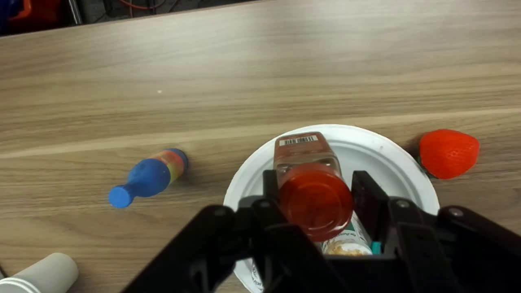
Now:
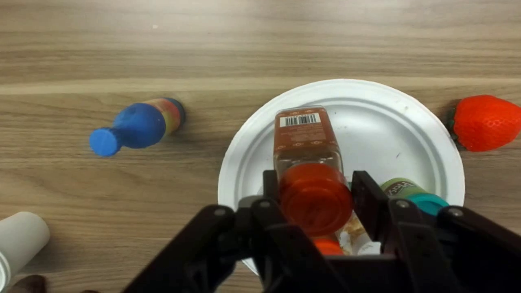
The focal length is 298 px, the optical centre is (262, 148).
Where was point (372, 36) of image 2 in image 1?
[341, 85]
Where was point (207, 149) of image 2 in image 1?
[209, 190]
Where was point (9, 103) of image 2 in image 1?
[43, 161]
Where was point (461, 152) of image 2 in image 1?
[432, 179]
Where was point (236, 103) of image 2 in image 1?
[231, 148]
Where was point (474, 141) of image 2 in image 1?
[437, 170]
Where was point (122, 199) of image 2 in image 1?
[139, 237]
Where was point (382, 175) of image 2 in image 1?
hidden
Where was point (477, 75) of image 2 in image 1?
[438, 110]
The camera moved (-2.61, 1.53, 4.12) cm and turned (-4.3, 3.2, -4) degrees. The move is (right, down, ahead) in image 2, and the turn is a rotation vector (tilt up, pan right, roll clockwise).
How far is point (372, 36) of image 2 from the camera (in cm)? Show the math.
Match in image 1: (341, 85)
Lens distortion: small
With the camera's turn undone = (341, 85) rotated by (4.3, -3.2, 4) degrees = (330, 67)
Disparity in x = 330 - 372 = -42 px
Pixels from centre = 330 - 262 = 68 px
Depth = (focal length * move right - pixels from centre * move ahead) / disparity = (298 * (-2.61) - 68 * 4.12) / (-42) = (-777.78 - 280.16) / (-42) = -1057.94 / (-42) = 25.2 cm
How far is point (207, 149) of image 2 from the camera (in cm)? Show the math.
Match in image 1: (209, 190)
Lens distortion: small
With the camera's turn undone = (209, 190) rotated by (4.3, -3.2, 4) degrees = (190, 163)
Disparity in x = 190 - 207 = -17 px
Pixels from centre = 190 - 262 = -72 px
Depth = (focal length * move right - pixels from centre * move ahead) / disparity = (298 * (-2.61) - (-72) * 4.12) / (-17) = (-777.78 - (-296.64)) / (-17) = -481.14 / (-17) = 28.3 cm
